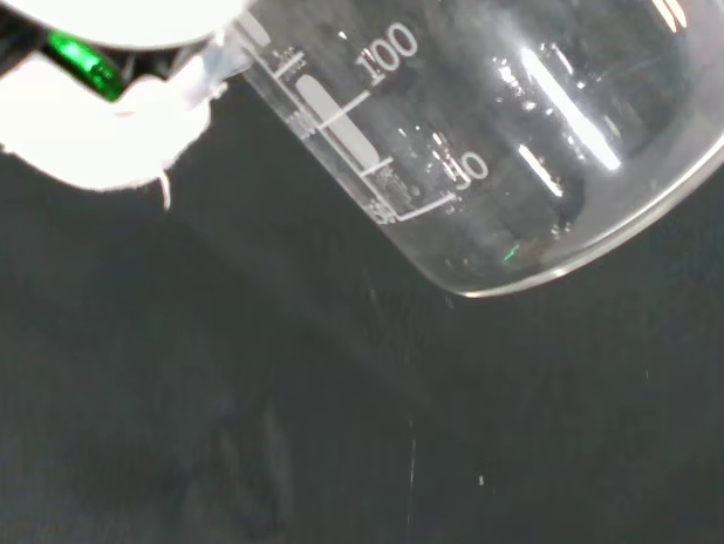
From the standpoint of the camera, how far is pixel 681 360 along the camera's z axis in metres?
0.332

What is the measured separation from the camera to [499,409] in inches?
11.93

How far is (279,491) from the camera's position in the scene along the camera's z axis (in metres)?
0.273

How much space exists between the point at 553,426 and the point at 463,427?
0.042 metres

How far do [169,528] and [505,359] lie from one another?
0.489 feet

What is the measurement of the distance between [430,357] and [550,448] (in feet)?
0.219

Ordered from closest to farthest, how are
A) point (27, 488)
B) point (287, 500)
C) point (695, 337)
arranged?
1. point (27, 488)
2. point (287, 500)
3. point (695, 337)

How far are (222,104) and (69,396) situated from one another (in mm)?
123

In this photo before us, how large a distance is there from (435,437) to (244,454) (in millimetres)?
78

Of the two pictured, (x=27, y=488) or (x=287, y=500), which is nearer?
(x=27, y=488)

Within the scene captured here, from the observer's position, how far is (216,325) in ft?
0.896

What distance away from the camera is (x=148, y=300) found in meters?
0.267

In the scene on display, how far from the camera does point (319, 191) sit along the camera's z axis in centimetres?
29.0

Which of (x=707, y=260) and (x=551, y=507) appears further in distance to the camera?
(x=707, y=260)

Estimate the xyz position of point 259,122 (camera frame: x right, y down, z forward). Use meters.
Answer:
(-0.041, -0.060, 0.286)

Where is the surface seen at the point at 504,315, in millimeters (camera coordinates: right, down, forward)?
(61, 19, 308)

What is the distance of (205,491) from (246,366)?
48mm

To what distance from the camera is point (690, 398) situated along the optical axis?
331 mm

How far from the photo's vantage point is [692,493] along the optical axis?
32.6 cm

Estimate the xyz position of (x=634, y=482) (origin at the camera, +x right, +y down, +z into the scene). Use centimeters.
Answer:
(12.0, 9.3, 31.8)

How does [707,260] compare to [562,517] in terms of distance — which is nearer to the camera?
[562,517]

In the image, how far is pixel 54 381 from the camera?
0.837 feet

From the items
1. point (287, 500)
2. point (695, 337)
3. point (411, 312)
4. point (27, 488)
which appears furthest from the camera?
point (695, 337)
